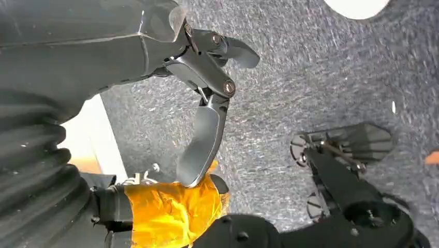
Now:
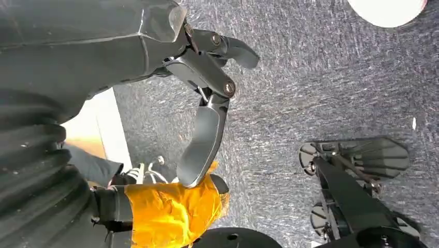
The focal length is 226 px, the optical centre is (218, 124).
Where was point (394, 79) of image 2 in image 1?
[371, 67]
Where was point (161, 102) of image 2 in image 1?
[152, 109]
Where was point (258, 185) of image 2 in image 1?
[254, 182]
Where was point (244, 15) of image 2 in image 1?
[225, 18]
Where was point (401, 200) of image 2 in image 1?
[389, 182]
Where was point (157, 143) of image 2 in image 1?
[150, 151]
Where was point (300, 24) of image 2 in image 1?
[279, 22]
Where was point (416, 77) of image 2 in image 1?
[391, 63]
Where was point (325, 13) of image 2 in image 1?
[302, 10]
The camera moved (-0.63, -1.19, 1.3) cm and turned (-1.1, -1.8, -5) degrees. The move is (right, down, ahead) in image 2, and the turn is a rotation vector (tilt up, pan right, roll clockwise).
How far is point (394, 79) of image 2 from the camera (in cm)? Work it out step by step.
In image 1: (371, 67)
Lens distortion: small
Without the rotation = (371, 67) rotated by (1.1, 1.8, 5) degrees = (387, 75)
Disparity in x = 387 - 394 = -7 px, too small to triangulate
Estimated depth ≈ 50.3 cm
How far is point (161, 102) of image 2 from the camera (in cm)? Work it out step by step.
In image 1: (152, 109)
Lens distortion: small
Without the rotation = (152, 109) rotated by (1.1, 1.8, 5) degrees = (161, 99)
Disparity in y = 99 - 102 = -3 px, too small to triangulate
Estimated depth ≈ 108.8 cm
